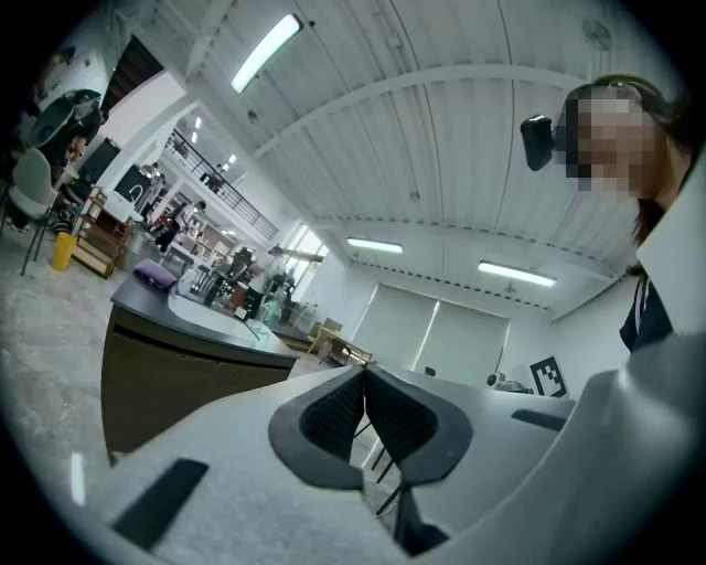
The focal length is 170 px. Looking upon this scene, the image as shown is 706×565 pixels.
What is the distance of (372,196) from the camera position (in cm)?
244.0

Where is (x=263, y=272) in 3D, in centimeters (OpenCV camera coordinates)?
(-137.8, -14.2, 223.4)

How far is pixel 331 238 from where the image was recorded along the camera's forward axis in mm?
4307

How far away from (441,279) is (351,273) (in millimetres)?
2611

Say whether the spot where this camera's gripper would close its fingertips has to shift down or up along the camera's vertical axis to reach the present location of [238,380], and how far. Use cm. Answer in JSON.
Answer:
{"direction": "down", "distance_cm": 35.1}

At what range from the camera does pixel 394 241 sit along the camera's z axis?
3.262m

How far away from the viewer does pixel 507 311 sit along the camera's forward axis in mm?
2933

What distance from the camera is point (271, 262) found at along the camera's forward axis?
90.09 inches

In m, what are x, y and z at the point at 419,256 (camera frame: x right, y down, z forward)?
(1.286, -0.525, 3.323)

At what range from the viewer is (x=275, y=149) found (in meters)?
2.175

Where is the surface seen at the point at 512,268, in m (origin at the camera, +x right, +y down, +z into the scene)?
(2.085, -0.177, 1.771)

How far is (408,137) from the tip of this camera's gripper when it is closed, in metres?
2.045

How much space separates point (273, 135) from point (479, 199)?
3.031 m

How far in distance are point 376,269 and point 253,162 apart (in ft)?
12.772

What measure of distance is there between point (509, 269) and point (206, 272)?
4.340 metres

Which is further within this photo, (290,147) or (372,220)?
(372,220)

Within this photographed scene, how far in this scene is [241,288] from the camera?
2.678 meters

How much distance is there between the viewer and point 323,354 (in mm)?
3802

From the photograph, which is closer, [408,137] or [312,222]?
[408,137]

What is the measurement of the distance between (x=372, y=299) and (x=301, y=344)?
86.54 inches

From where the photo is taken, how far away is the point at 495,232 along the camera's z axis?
6.031 feet

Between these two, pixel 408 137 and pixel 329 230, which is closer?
pixel 408 137

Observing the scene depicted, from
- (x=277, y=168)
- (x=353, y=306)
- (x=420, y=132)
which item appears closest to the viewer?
(x=420, y=132)

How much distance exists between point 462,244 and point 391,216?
1.254m

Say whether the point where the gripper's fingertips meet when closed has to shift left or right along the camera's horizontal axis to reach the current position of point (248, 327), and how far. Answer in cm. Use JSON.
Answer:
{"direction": "left", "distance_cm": 61.9}

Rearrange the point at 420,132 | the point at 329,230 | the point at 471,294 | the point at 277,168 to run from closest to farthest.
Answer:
the point at 420,132 < the point at 277,168 < the point at 471,294 < the point at 329,230

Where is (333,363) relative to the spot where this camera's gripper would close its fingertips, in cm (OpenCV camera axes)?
(-58.8, 192.1, 364.4)
